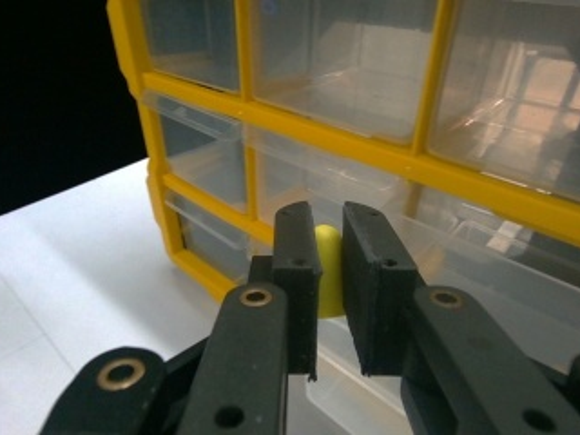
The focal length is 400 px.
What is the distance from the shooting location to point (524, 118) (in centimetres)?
16.0

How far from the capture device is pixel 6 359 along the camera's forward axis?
34.6cm

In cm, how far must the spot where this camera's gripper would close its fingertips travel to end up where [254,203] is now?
19.1

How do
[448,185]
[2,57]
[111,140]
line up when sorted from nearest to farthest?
[448,185] < [2,57] < [111,140]

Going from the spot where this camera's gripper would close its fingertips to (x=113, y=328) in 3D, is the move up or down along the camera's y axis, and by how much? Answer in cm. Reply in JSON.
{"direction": "down", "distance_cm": 10.0}

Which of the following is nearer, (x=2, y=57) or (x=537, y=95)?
(x=537, y=95)

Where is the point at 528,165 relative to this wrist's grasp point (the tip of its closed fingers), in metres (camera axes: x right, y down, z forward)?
(0.091, -0.028, 0.052)

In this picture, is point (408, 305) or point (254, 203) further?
point (254, 203)

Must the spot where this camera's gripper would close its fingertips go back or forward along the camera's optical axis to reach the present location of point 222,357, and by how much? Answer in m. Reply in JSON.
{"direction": "back", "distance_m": 0.056}

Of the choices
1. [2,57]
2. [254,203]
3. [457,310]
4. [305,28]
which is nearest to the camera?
[457,310]

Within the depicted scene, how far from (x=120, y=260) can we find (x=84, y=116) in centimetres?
77.9

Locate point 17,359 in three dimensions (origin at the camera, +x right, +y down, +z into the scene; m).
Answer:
(-0.241, 0.126, 0.346)

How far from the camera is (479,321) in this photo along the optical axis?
0.216 ft

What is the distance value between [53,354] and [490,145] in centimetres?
38.1

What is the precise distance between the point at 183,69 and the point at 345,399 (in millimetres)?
282

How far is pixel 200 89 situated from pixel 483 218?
0.675 ft

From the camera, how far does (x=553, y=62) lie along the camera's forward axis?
147mm

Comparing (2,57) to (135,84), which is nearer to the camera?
(135,84)

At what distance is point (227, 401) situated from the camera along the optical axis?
0.162 feet

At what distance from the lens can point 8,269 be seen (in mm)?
440

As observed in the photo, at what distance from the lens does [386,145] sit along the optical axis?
201 millimetres

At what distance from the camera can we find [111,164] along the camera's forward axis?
1157 mm

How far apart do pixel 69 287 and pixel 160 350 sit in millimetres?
142

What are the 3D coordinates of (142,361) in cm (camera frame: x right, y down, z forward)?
(-2.2, 2.2, 5.9)

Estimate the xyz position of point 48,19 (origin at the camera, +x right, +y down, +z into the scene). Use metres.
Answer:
(-0.575, -0.472, 0.930)

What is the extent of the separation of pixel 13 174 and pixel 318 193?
100.9 cm

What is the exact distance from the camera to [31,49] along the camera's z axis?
0.92m
